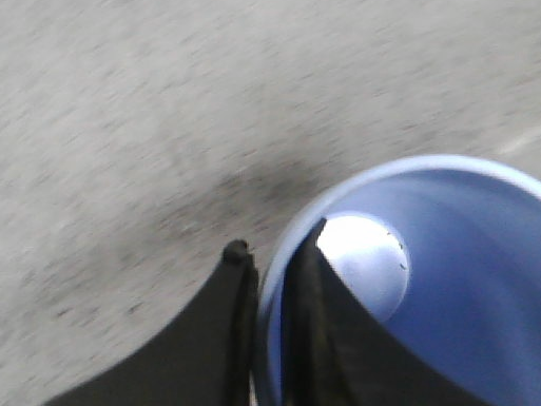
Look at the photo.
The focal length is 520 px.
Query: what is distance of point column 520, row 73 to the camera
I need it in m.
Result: 0.281
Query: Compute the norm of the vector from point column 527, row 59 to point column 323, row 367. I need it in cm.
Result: 26.7
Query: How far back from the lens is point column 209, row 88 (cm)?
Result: 27.6
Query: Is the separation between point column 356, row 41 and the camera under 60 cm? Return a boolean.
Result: True
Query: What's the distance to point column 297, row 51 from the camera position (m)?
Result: 0.281
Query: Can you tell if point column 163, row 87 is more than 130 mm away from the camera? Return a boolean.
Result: True
